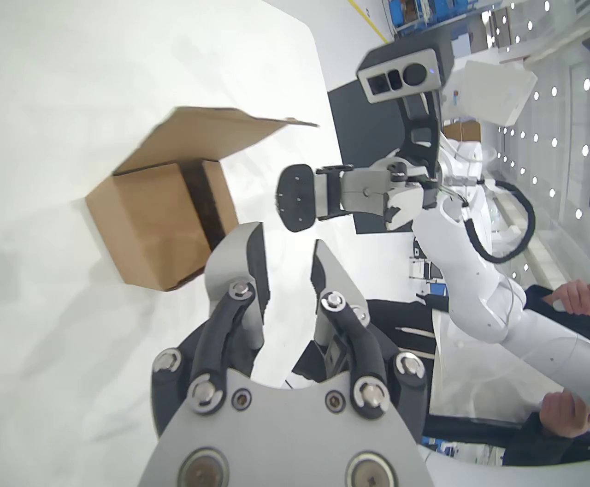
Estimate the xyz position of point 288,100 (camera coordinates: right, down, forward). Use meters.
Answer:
(0.002, -0.268, 0.397)

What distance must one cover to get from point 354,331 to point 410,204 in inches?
5.67

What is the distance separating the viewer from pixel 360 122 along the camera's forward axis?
994 millimetres

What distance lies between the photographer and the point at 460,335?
0.624 m

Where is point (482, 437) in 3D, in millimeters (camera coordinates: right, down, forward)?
(539, 527, 539)

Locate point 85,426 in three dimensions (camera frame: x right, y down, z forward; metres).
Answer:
(-0.167, 0.149, 0.163)

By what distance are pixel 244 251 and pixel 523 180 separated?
25.684 ft

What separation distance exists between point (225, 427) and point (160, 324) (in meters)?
0.202

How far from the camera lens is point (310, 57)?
1.504ft

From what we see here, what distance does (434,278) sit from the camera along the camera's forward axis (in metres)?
5.600

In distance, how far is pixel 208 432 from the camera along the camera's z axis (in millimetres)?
53

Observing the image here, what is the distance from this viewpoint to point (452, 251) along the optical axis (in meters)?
0.316

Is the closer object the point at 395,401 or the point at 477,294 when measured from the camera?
the point at 395,401

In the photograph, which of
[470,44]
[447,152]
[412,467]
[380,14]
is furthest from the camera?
[470,44]

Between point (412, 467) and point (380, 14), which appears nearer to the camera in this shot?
point (412, 467)

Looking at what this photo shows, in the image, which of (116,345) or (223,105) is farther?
(223,105)

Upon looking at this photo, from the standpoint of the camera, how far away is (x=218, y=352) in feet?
0.225

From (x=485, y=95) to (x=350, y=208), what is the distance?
1084mm

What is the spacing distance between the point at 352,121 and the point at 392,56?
98.7 centimetres

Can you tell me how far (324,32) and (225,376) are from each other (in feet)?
9.488

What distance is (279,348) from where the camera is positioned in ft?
1.188

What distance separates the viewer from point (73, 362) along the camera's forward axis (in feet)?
0.534

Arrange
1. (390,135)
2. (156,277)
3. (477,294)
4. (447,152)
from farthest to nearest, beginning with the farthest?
(390,135) > (477,294) > (447,152) > (156,277)
